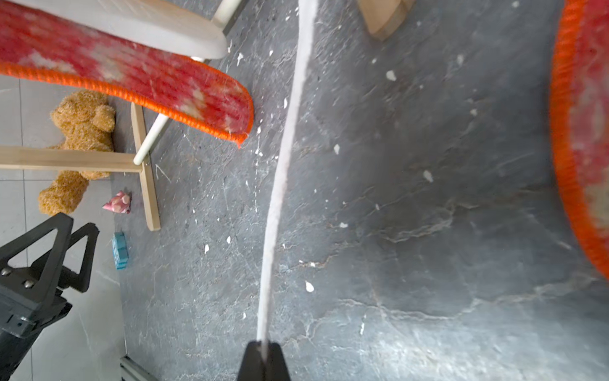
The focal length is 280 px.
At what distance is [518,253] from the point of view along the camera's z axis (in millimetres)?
138

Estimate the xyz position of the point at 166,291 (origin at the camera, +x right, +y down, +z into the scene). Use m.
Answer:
(-0.220, 0.150, 0.420)

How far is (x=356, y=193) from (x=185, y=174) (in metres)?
0.262

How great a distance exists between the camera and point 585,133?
4.59 inches

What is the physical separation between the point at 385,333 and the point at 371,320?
10 millimetres

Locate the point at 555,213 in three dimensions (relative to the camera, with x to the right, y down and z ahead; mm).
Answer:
(100, 9, 130)

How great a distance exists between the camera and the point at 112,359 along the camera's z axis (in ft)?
2.086

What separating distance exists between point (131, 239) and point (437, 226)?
23.39 inches

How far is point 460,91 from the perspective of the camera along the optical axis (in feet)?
0.492

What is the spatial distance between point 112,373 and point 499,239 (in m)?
0.842

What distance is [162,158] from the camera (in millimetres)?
413

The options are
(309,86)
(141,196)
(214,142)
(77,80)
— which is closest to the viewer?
(77,80)

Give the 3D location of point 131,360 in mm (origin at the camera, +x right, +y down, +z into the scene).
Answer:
(-387, 354, 580)

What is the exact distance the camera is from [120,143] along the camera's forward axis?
58.5 centimetres

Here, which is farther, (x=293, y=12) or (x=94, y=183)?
(x=94, y=183)

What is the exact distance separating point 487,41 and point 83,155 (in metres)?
0.479

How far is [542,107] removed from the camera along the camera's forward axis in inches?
5.18

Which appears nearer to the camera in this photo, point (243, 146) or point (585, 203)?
point (585, 203)

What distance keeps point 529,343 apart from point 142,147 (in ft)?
1.489

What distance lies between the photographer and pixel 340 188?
19.7cm

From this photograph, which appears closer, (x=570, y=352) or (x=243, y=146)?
(x=570, y=352)

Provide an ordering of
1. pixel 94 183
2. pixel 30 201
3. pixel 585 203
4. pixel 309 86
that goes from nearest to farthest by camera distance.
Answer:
pixel 585 203, pixel 309 86, pixel 30 201, pixel 94 183

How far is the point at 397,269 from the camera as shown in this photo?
0.567 ft
